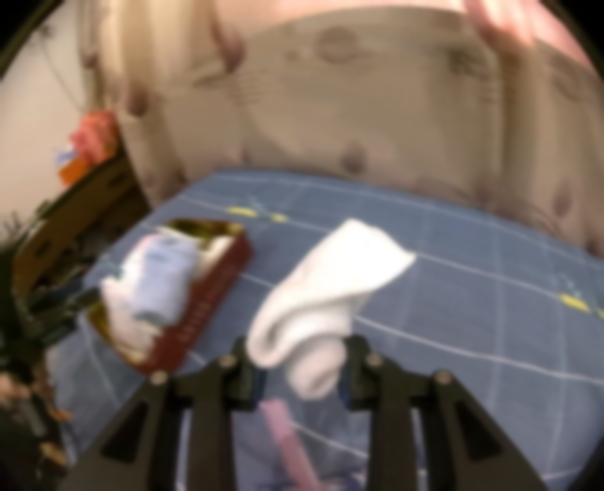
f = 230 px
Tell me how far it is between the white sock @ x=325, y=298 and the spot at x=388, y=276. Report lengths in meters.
About 0.028 m
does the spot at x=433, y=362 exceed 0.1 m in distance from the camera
Yes
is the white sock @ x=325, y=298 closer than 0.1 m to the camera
Yes
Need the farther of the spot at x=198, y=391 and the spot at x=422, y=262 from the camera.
The spot at x=422, y=262
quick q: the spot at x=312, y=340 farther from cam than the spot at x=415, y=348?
No
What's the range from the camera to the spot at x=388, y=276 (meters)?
About 0.091 m
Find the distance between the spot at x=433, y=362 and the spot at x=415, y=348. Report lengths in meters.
About 0.024 m
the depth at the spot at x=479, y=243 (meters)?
About 0.277 m
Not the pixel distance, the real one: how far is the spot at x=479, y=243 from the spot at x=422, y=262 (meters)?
About 0.116 m
